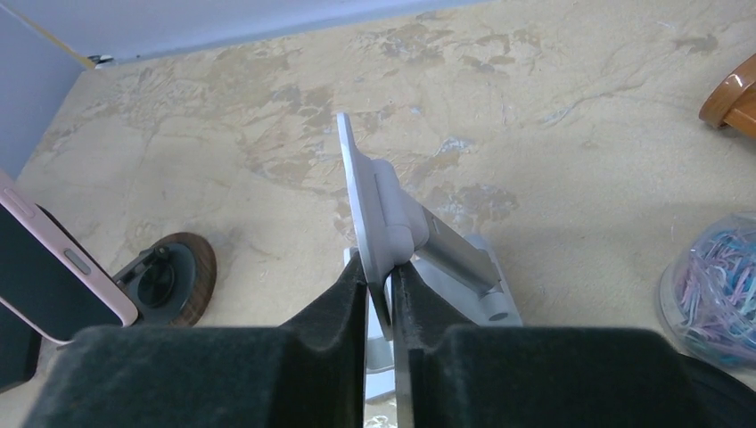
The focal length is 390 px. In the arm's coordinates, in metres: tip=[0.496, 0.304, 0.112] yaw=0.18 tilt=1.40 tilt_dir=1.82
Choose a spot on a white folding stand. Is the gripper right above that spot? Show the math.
White folding stand: at (400, 231)
Spot straight below the gripper: (441, 317)
Gap right in the picture ~ 0.014 m (measured parallel to the ground, though from here the point appears left of the landing spot)
Gap up in the picture ~ 0.003 m
Picture right, in the arm's axes = (cos(yaw), sin(yaw)) = (cos(0.18), sin(0.18)) = (0.984, 0.179)
Picture up, in the arm's axes = (-sin(yaw), cos(yaw)) = (-0.179, 0.984)
Move = gap right * picture right + gap up * picture up = 0.014 * (0.984, 0.179) + 0.003 * (-0.179, 0.984) = (0.013, 0.005) m
New position = tip + move = (0.496, 0.304) + (0.013, 0.005) = (0.509, 0.309) m
Distance to move = sqrt(0.013**2 + 0.005**2) = 0.014 m
Lined up (within 0.02 m)? 0.014 < 0.02, so yes
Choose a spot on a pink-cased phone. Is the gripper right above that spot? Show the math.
Pink-cased phone: at (32, 218)
Spot straight below the gripper: (441, 317)
Gap right in the picture ~ -0.186 m
Gap up in the picture ~ 0.039 m
Picture right, in the arm's axes = (cos(yaw), sin(yaw)) = (cos(0.18), sin(0.18)) = (0.984, 0.179)
Picture up, in the arm's axes = (-sin(yaw), cos(yaw)) = (-0.179, 0.984)
Move = gap right * picture right + gap up * picture up = -0.186 * (0.984, 0.179) + 0.039 * (-0.179, 0.984) = (-0.190, 0.005) m
New position = tip + move = (0.496, 0.304) + (-0.190, 0.005) = (0.306, 0.309) m
Distance to move = sqrt((-0.190)**2 + 0.005**2) = 0.190 m
Lined up (within 0.02 m)? 0.190 >= 0.02, so no
